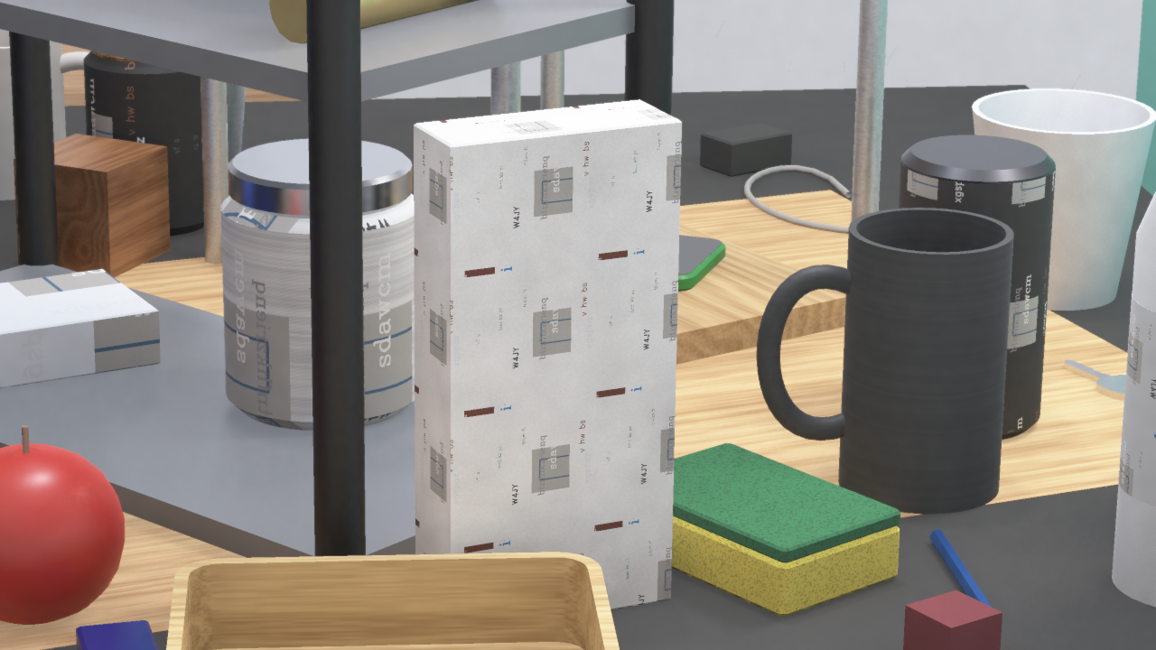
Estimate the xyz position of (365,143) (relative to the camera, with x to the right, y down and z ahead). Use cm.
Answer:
(-9.2, -7.8, 134.5)

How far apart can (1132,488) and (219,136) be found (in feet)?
1.868

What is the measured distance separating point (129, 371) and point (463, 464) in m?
0.310

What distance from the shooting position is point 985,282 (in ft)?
4.071

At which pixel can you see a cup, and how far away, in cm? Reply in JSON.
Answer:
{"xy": [1081, 180], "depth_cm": 149.3}

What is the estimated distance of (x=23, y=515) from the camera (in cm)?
111.5

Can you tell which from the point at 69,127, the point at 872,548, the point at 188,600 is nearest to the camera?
the point at 188,600

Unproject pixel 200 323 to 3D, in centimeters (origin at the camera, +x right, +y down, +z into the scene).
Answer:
(-17.6, -0.1, 145.3)

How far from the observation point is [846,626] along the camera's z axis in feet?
3.796

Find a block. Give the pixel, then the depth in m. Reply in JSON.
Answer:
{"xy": [745, 149], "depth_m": 1.751}

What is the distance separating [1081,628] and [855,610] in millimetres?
84

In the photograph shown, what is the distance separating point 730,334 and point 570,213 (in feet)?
1.159

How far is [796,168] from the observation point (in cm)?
176.1

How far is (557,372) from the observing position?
1128 mm

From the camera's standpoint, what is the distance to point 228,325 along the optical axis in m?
1.322

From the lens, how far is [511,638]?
1132 mm

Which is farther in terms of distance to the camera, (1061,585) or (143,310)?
(143,310)

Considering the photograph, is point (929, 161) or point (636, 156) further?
point (929, 161)

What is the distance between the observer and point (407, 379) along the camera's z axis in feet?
4.359
